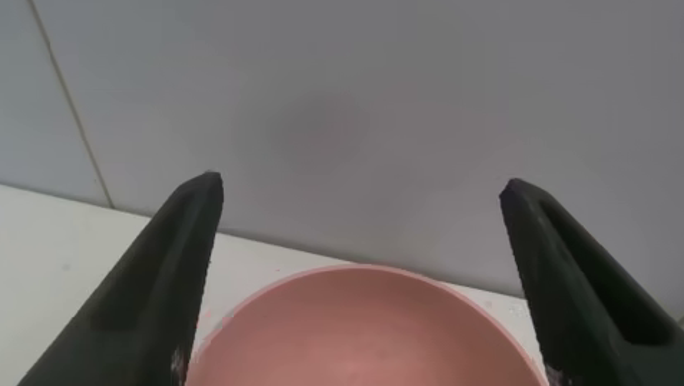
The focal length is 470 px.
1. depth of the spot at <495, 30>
Somewhere near 20.3cm.
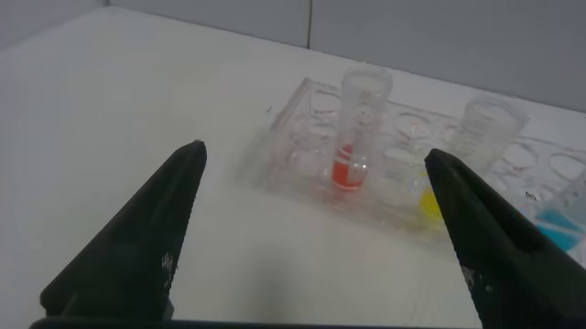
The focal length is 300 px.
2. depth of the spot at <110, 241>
Somewhere near 7.1cm.
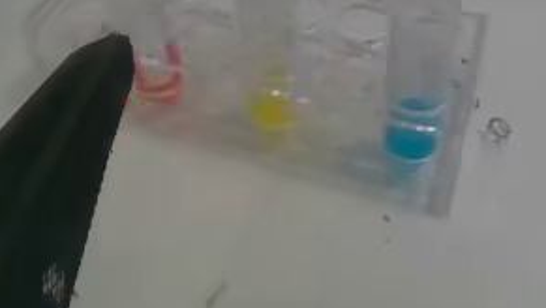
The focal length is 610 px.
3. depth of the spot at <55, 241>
Somewhere near 8.7cm.
